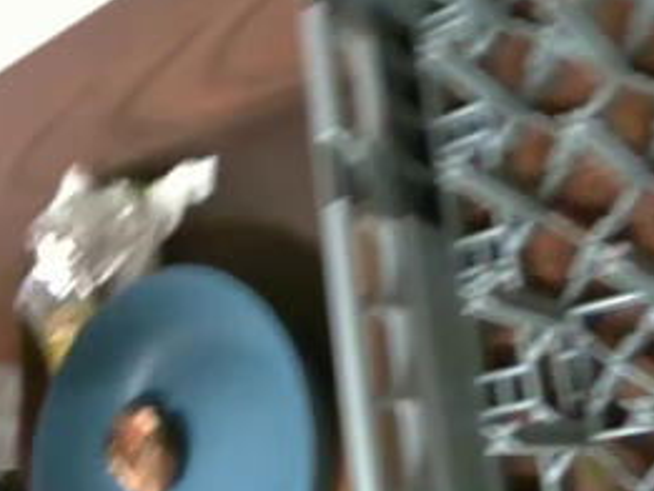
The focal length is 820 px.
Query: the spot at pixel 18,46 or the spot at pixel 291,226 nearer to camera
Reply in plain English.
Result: Closer: the spot at pixel 291,226
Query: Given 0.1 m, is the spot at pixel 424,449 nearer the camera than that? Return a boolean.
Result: false
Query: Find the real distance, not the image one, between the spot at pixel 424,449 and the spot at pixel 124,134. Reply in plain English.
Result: Around 0.362 m.
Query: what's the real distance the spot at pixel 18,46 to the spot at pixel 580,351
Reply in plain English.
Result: Roughly 0.535 m.
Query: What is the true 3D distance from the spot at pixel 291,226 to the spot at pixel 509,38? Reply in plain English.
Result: The distance is about 0.165 m.
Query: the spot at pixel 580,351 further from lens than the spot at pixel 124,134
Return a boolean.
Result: false
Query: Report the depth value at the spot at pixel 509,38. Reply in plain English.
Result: Maybe 0.407 m.
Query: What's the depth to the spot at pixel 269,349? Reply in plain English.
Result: Roughly 0.458 m from the viewpoint.
